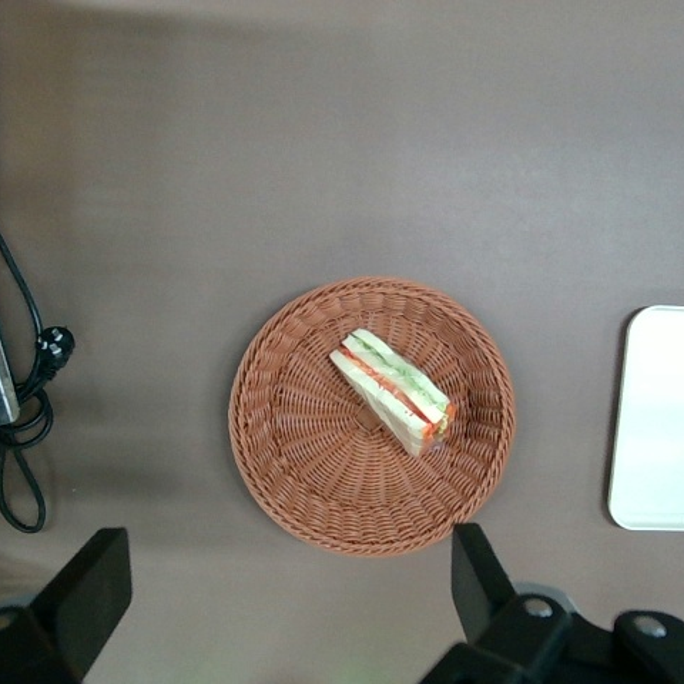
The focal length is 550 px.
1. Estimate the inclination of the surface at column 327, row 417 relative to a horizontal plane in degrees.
2 degrees
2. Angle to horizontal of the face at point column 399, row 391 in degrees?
49 degrees
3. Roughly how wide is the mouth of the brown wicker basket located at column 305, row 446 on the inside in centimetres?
27.3 cm
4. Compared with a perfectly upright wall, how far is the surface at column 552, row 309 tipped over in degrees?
90 degrees
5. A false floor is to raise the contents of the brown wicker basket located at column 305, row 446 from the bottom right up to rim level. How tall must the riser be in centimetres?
4.3 cm
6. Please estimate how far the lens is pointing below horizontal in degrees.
84 degrees
